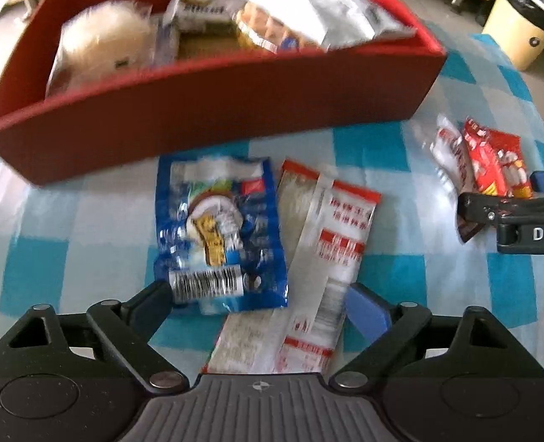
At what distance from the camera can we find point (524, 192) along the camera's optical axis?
0.184 metres

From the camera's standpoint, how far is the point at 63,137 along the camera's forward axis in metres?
0.143

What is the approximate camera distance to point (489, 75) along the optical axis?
0.831 ft

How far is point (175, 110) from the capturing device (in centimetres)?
15.4

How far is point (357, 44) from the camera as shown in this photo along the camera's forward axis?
14.4cm

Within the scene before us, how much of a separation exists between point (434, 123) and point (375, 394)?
22.2 cm

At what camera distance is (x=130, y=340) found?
2.94 inches

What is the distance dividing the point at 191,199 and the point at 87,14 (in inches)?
6.32

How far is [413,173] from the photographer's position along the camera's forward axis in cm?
19.8

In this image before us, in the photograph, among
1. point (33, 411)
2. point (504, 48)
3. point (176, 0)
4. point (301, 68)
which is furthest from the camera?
point (504, 48)

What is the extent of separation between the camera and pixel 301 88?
0.529 ft

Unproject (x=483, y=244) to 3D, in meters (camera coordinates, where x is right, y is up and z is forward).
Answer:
(0.148, -0.017, 0.184)

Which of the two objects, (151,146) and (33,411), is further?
(151,146)

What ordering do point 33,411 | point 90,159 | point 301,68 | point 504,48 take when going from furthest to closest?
point 504,48 → point 90,159 → point 301,68 → point 33,411

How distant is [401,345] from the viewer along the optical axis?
74mm

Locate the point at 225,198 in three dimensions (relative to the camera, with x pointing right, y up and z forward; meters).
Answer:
(-0.024, 0.012, 0.166)

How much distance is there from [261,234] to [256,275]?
0.021 m

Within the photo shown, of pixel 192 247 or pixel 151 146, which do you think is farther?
pixel 151 146

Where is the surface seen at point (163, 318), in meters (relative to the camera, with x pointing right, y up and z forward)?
(-0.047, -0.043, 0.127)

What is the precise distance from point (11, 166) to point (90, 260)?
8.2 centimetres

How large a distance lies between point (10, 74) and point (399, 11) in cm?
27.2

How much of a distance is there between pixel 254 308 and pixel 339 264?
0.051 meters

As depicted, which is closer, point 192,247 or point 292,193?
point 192,247
